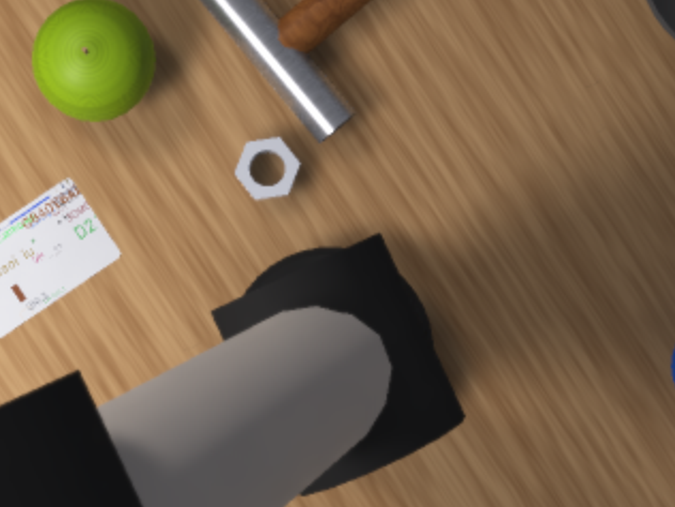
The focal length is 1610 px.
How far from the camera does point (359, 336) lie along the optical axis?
2.249 ft

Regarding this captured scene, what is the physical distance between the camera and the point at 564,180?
91.6cm

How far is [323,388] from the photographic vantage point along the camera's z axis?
619 millimetres

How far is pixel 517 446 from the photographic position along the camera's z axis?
913 mm

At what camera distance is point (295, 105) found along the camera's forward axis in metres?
0.891

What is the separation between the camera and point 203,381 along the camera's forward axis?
55.3cm
